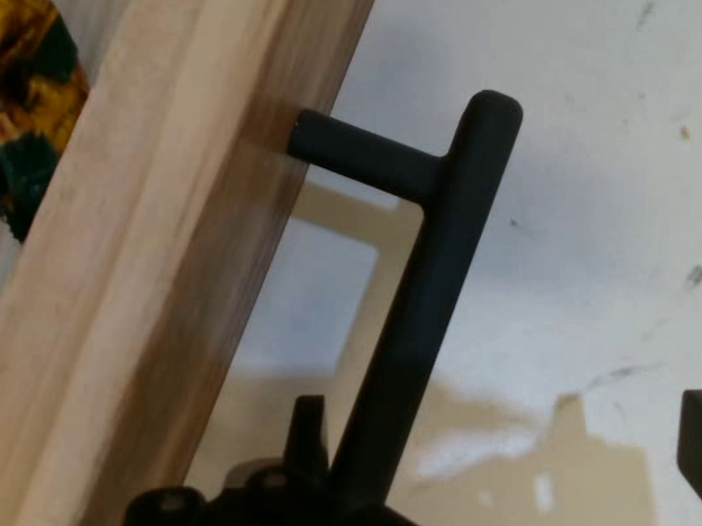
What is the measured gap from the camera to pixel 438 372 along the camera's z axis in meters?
0.261

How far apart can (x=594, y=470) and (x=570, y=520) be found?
0.69 inches

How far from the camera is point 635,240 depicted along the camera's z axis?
26.8 centimetres

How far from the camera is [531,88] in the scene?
27.8 cm

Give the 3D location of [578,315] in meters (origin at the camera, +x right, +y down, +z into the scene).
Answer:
(0.076, 0.017, 0.264)

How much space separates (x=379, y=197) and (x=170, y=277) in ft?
0.480

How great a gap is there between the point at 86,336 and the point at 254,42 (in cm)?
5.8

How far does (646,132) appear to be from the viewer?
274mm

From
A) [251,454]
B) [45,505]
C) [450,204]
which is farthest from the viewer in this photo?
[251,454]

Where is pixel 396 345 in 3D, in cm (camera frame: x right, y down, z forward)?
(1.0, 1.8, 17.0)

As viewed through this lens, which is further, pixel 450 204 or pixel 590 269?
pixel 590 269

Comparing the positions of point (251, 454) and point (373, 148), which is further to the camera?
point (251, 454)

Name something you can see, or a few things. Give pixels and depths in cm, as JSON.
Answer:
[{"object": "handle", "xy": [441, 266], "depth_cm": 17.2}]

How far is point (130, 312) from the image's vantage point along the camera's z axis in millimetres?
134

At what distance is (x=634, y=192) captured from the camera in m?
0.271

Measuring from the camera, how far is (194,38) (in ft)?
0.454

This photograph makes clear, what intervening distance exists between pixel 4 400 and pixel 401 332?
0.258ft

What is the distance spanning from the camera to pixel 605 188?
271mm
